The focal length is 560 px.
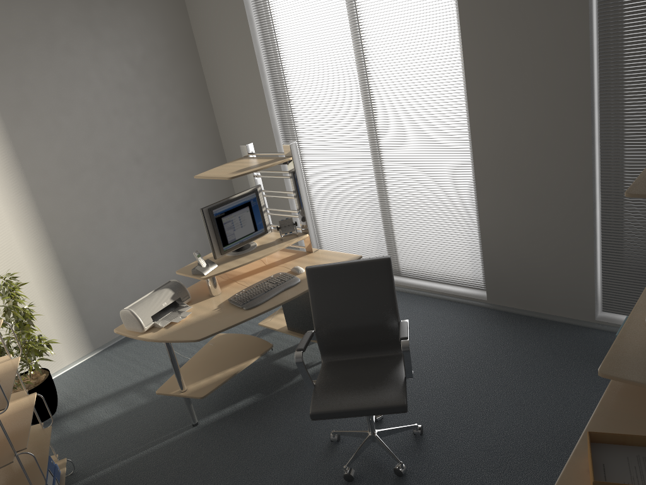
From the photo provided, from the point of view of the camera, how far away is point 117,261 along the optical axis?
505 centimetres

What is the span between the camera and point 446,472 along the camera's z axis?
2.96 metres

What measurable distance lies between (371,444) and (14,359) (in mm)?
2097

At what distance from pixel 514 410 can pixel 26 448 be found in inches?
105

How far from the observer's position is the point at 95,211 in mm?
4853

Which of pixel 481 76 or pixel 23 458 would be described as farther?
pixel 481 76

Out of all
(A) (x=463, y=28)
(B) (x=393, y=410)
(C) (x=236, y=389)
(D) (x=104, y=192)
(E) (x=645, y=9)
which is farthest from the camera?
(D) (x=104, y=192)

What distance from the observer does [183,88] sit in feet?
17.7

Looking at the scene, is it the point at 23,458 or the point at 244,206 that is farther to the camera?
the point at 244,206

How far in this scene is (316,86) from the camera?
16.1ft

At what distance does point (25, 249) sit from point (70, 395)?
1210 mm

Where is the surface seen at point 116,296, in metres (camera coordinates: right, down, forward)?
(-1.88, 0.49, 5.08)

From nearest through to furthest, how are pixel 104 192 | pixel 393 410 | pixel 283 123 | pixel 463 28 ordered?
pixel 393 410
pixel 463 28
pixel 104 192
pixel 283 123

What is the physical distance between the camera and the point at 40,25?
437cm

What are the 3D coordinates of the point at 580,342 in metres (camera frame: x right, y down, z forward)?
(1.73, 0.67, 3.76)

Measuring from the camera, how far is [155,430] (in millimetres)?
3777

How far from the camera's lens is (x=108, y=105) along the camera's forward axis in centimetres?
484

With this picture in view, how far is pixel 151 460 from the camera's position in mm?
3504

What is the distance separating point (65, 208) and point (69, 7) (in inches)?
64.0

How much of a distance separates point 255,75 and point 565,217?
9.62 feet

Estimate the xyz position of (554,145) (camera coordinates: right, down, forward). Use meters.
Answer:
(1.48, -0.62, 3.59)

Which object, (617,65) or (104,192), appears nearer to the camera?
(617,65)

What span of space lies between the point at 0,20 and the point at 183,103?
5.40ft
